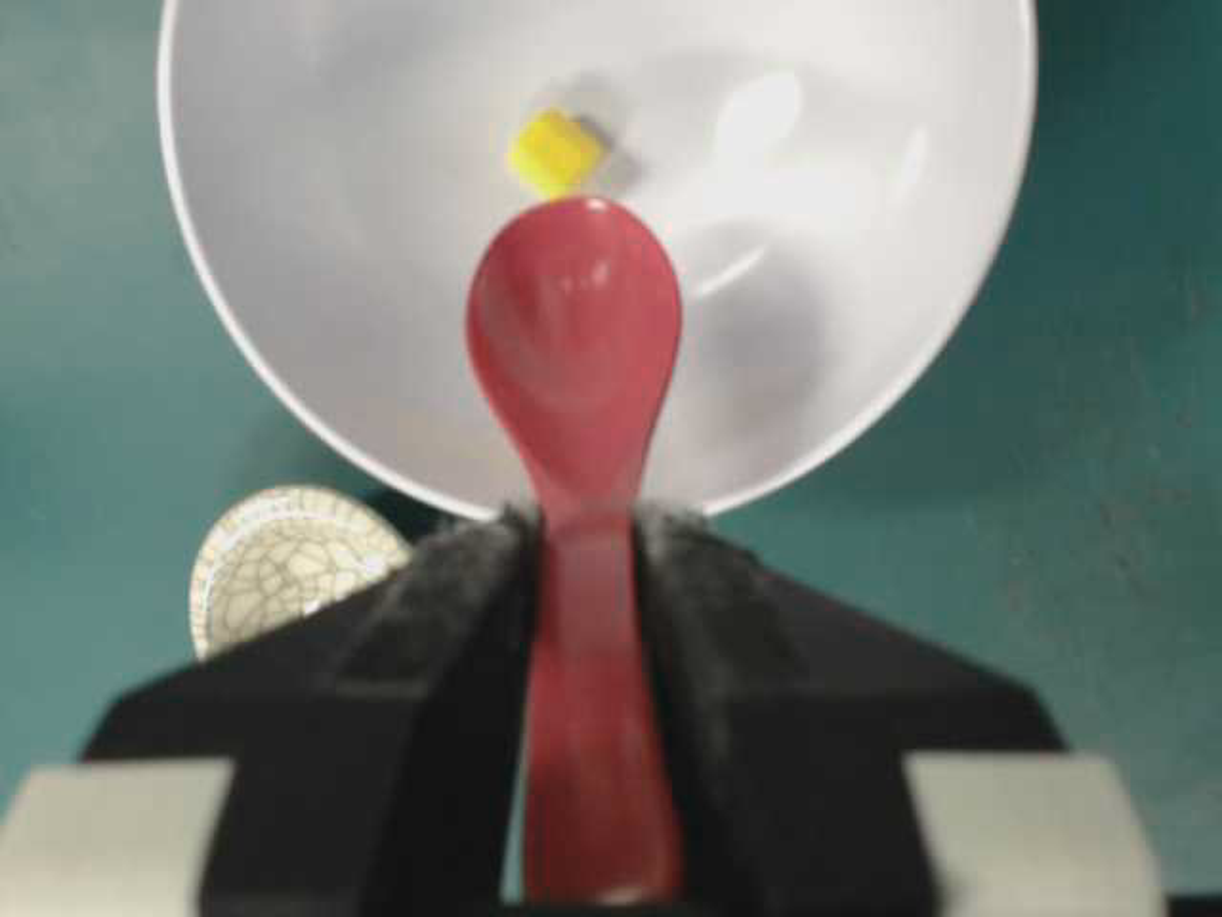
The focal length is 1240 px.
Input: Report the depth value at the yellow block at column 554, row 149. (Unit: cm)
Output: approx. 23.3cm
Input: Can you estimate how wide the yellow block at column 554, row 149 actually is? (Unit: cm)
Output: approx. 1.5cm
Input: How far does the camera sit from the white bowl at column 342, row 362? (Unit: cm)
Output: approx. 22.9cm
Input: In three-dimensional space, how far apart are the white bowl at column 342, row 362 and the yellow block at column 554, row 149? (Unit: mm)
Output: approx. 56mm
